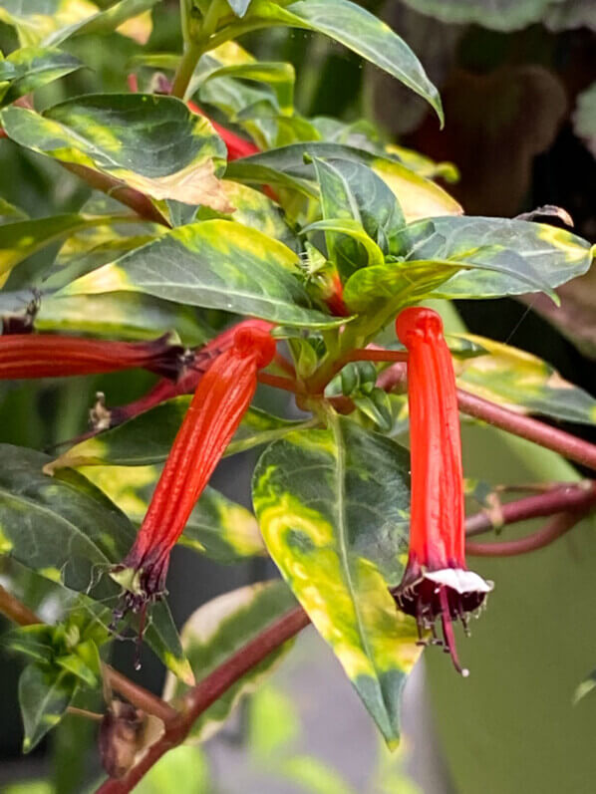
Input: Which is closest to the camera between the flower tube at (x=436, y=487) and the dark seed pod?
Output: The flower tube
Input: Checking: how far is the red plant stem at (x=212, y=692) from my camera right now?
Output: About 12.2 centimeters
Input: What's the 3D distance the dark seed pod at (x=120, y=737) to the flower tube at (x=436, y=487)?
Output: About 4.5 centimeters
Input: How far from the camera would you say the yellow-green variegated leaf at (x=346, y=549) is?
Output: About 9.9 centimeters
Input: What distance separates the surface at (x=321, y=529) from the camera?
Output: About 10.0 centimeters
